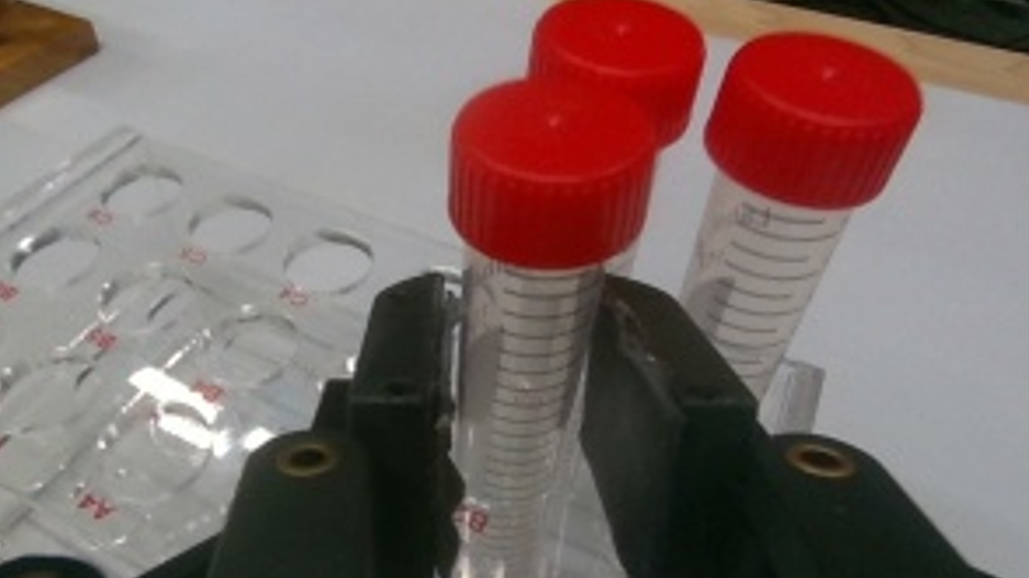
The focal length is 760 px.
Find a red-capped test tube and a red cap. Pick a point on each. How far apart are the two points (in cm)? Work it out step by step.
Red-capped test tube: at (554, 138), depth ≈ 6.2 cm
Red cap: at (817, 106), depth ≈ 7.8 cm
Difference in the image plane ≈ 3.0 cm
Depth difference = 7.8 - 6.2 = 1.6 cm
Straight-line distance = √(difference in the image plane² + depth difference²) = √(3.0² + 1.6²) = 3.4 cm
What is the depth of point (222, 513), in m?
0.11
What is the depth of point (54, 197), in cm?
15.7
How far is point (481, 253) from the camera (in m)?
0.07
